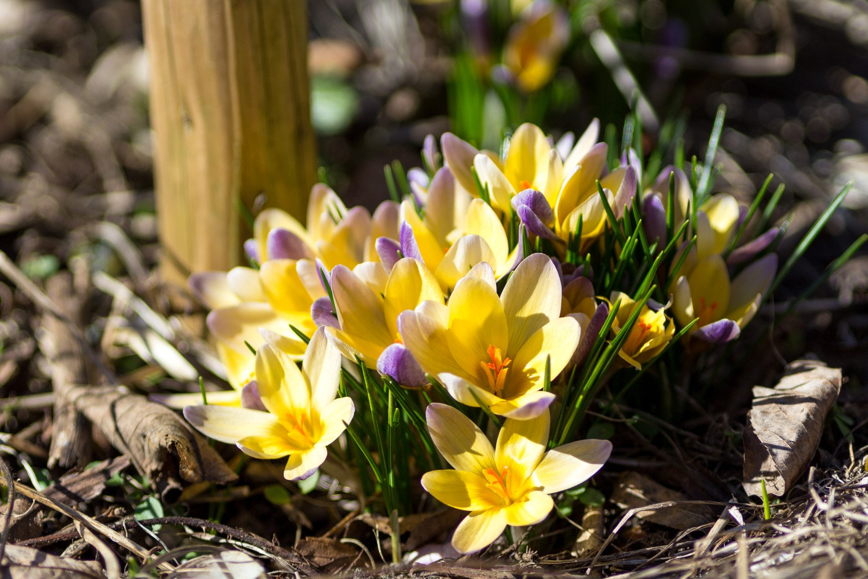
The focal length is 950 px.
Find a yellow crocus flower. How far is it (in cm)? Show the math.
Location: (503, 473)
Edges: (422, 480), (603, 465)
Size in the image = √((603 - 422)² + (480 - 465)²) = 182 px
True size ≈ 5.2 cm
Depth = focal length × true size / size in the image = 950 × 5.2 / 182 = 27.1 cm
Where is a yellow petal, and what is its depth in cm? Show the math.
Location: (530, 298)
Edges: (512, 357), (544, 255)
Size in the image = √((544 - 512)² + (357 - 255)²) = 107 px
True size ≈ 3.1 cm
Depth = focal length × true size / size in the image = 950 × 3.1 / 107 = 27.5 cm
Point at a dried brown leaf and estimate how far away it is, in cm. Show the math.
Location: (787, 424)
Edges: (753, 494), (818, 362)
Size in the image = √((818 - 753)² + (494 - 362)²) = 147 px
True size ≈ 4.8 cm
Depth = focal length × true size / size in the image = 950 × 4.8 / 147 = 31.0 cm
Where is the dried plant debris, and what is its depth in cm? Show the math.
Location: (151, 437)
Edges: (75, 388), (224, 483)
Size in the image = √((224 - 75)² + (483 - 388)²) = 177 px
True size ≈ 6.1 cm
Depth = focal length × true size / size in the image = 950 × 6.1 / 177 = 32.7 cm
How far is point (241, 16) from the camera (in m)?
0.36
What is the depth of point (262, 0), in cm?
35.9
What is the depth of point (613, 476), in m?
0.33
